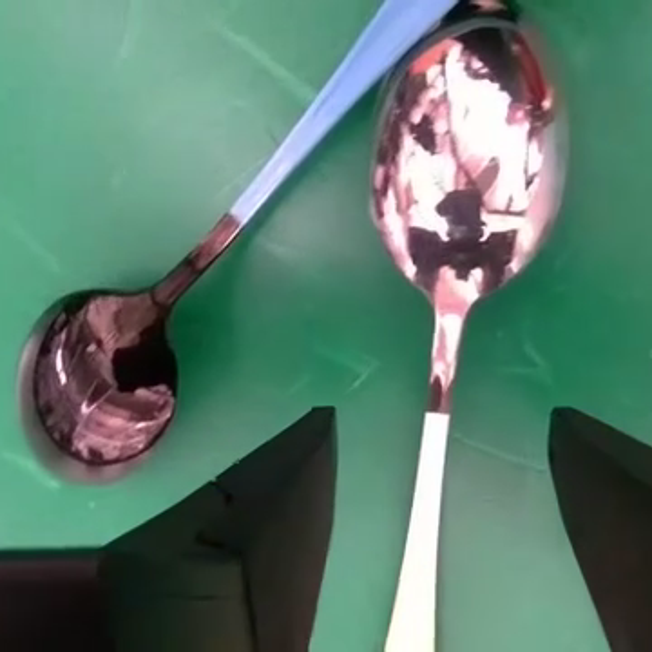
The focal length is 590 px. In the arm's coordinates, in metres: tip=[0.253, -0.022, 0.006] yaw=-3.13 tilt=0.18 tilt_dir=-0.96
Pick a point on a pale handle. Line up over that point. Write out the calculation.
Pale handle: pixel (417, 526)
Going straight down, the gripper lands at: (444, 424)
Gap right in the picture: about -0.005 m
Gap up in the picture: about -0.023 m
Picture right, in the arm's axes = (cos(yaw), sin(yaw)) = (cos(-3.13), sin(-3.13)) = (-1.000, -0.012)
Picture up, in the arm's axes = (-sin(yaw), cos(yaw)) = (0.012, -1.000)
Move = gap right * picture right + gap up * picture up = -0.005 * (-1.000, -0.012) + (-0.023) * (0.012, -1.000) = (0.005, 0.023) m
Target = tip + move = (0.253, -0.022) + (0.005, 0.023) = (0.258, 0.001) m
Distance to move = sqrt(0.005^2 + 0.023^2) = 0.024 m
Lined up before the move (within 0.02 m)? 0.024 >= 0.02, so no
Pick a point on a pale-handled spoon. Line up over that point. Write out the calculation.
Pale-handled spoon: pixel (466, 154)
Going straight down, the gripper lands at: (444, 424)
Gap right in the picture: about 0.003 m
Gap up in the picture: about 0.050 m
Picture right, in the arm's axes = (cos(yaw), sin(yaw)) = (cos(-3.13), sin(-3.13)) = (-1.000, -0.012)
Picture up, in the arm's axes = (-sin(yaw), cos(yaw)) = (0.012, -1.000)
Move = gap right * picture right + gap up * picture up = 0.003 * (-1.000, -0.012) + 0.050 * (0.012, -1.000) = (-0.002, -0.050) m
Target = tip + move = (0.253, -0.022) + (-0.002, -0.050) = (0.251, -0.072) m
Distance to move = sqrt((-0.002)^2 + (-0.050)^2) = 0.050 m
Lined up before the move (within 0.02 m)? 0.050 >= 0.02, so no
